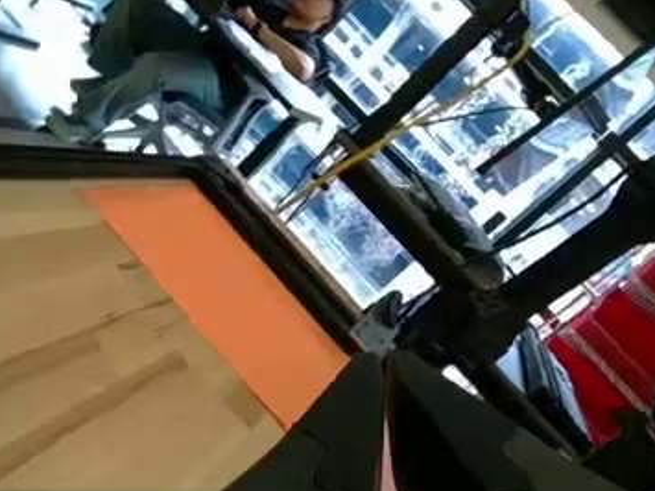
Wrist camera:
Find the depth of the surface at (205, 202). Give it in mm. Roughly is fine.

737 millimetres

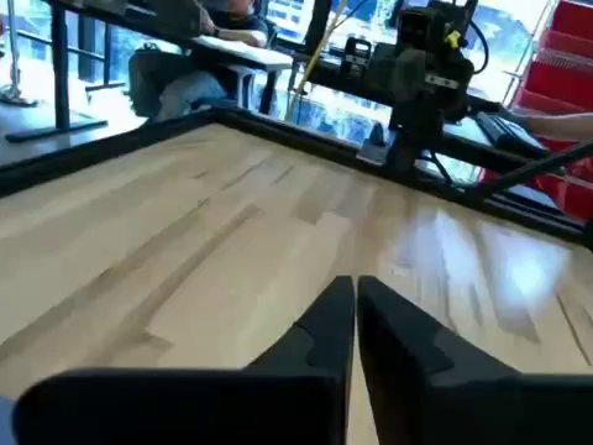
Find the depth of the surface at (576, 64). Give it in mm. Roughly is fine.

2426 millimetres

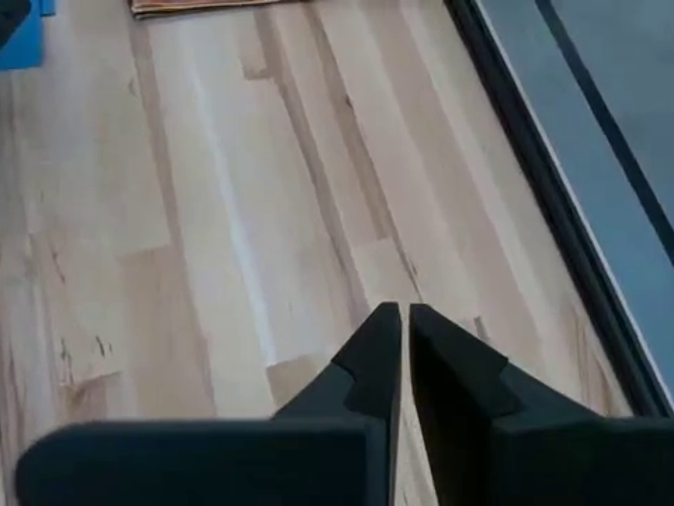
Find the depth of the surface at (600, 361). Give it in mm. Roughly is fine.

367 millimetres

